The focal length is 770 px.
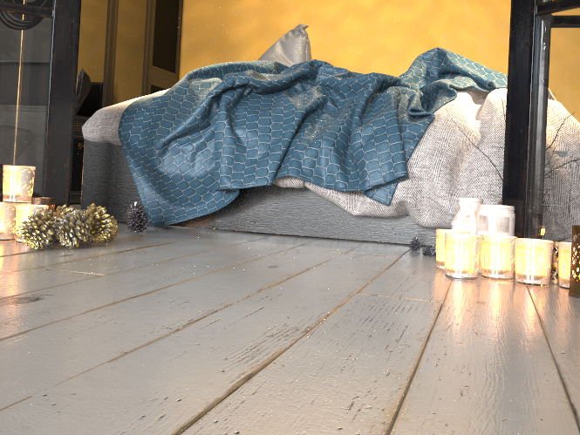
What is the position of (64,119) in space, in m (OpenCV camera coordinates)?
(-0.68, -0.29, 2.29)

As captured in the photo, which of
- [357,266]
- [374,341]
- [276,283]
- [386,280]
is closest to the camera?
[374,341]

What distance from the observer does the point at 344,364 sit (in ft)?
2.95

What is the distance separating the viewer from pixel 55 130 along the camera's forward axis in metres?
2.27

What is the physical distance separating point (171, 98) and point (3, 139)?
2.29 feet

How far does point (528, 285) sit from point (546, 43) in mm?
623

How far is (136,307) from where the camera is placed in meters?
1.16

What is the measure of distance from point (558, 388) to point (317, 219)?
5.93 feet

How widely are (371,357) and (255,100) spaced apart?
1867 mm

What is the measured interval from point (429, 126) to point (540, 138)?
1.83 ft

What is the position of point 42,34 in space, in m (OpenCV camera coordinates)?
(-0.74, -0.55, 2.24)

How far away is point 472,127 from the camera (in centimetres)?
249

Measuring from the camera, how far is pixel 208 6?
4.98 metres

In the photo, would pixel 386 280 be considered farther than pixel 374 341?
Yes

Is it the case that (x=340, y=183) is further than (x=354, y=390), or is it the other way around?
(x=340, y=183)

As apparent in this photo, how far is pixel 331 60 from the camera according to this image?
4.79 m

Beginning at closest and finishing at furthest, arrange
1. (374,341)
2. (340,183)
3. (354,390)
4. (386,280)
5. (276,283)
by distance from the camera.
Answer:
(354,390), (374,341), (276,283), (386,280), (340,183)

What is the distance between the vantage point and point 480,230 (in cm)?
188

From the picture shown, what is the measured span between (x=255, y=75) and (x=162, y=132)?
38 centimetres

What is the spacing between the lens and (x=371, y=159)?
242 cm

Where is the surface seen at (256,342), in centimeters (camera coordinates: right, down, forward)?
(-4, 16, 99)

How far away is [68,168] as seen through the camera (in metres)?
2.30

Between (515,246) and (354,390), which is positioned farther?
(515,246)
